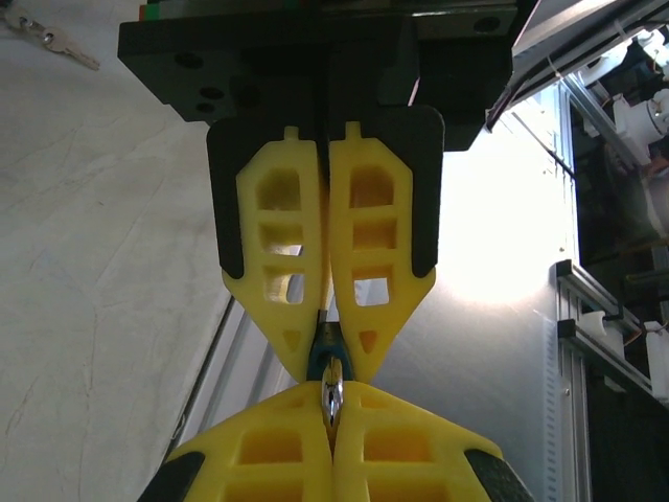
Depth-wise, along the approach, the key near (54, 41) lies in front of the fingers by 282 millimeters.
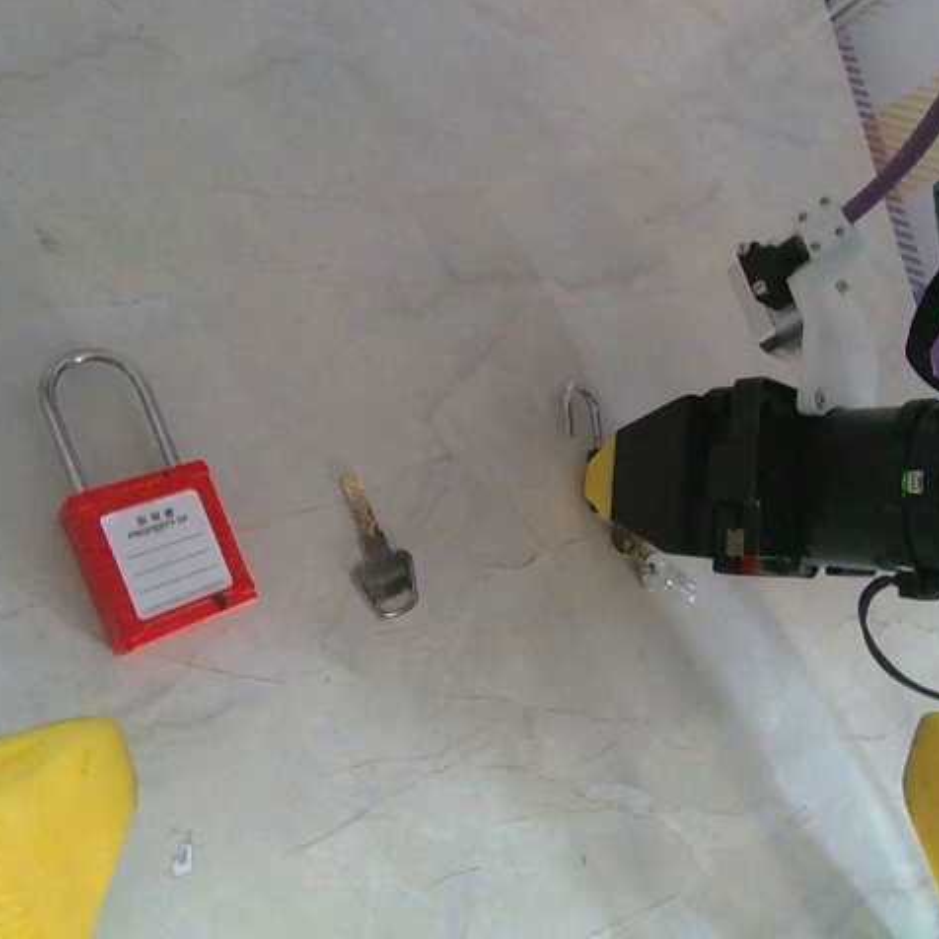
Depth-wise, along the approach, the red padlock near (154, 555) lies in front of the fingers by 113 millimeters.
